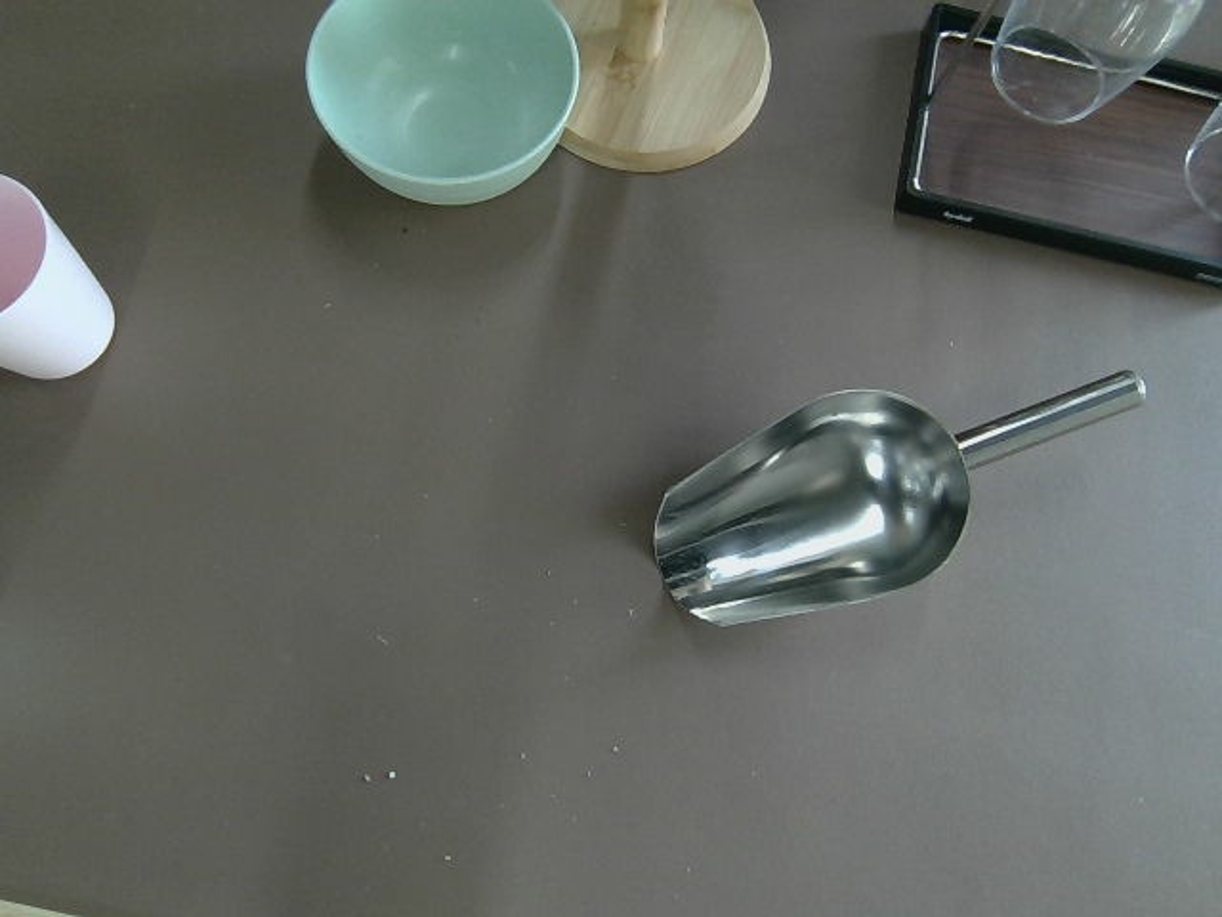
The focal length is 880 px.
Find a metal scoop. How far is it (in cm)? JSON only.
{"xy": [833, 507], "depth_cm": 42.3}
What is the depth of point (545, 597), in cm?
43.0
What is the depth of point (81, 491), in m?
0.429
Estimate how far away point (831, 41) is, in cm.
52.9
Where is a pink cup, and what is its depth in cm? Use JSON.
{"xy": [58, 316], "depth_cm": 39.7}
